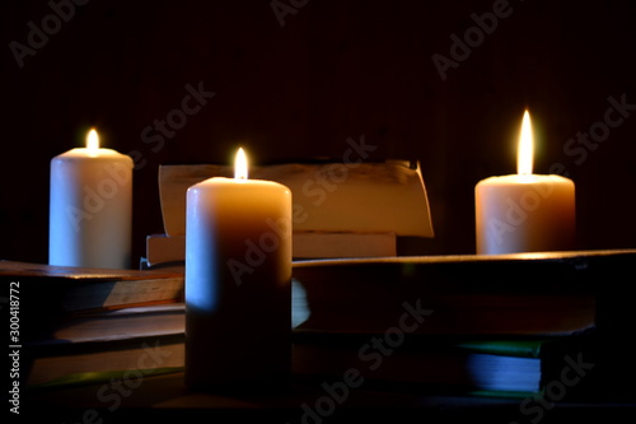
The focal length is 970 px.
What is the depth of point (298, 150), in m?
0.873
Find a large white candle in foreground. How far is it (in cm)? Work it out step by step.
Pixel: (237, 283)
Endpoints: (237, 387), (239, 150)
Size in pixels = √((239 − 237)² + (387 − 150)²) = 237 px
True size ≈ 12.7 cm
Depth = focal length × true size / size in pixels = 970 × 12.7 / 237 = 52.0 cm
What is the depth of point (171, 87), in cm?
88.4
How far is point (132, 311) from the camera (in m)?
0.548
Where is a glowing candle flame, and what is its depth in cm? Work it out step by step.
Pixel: (524, 148)
Endpoints: (523, 175), (527, 111)
Size in pixels = √((527 − 523)² + (175 − 111)²) = 64 px
True size ≈ 4.4 cm
Depth = focal length × true size / size in pixels = 970 × 4.4 / 64 = 66.7 cm
